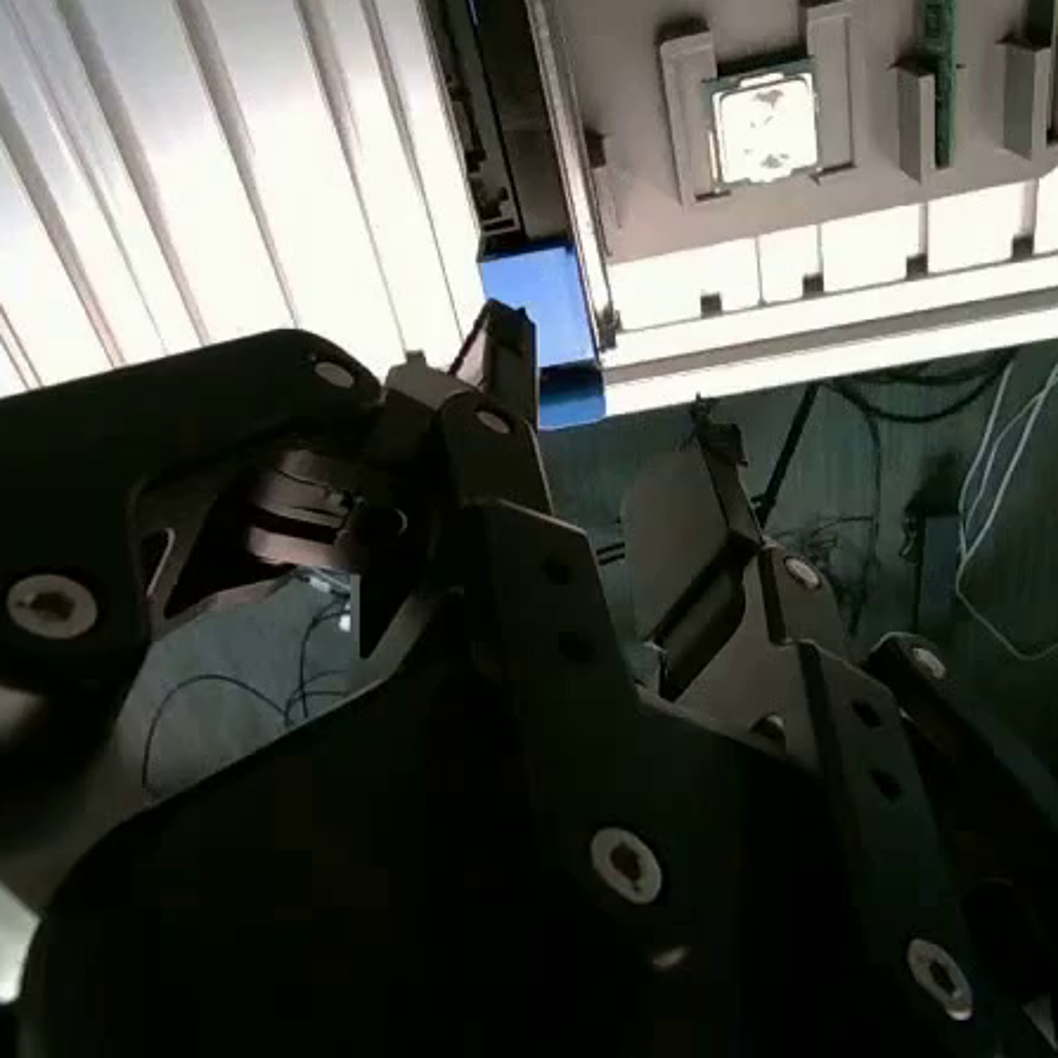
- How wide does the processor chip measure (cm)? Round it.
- 3 cm
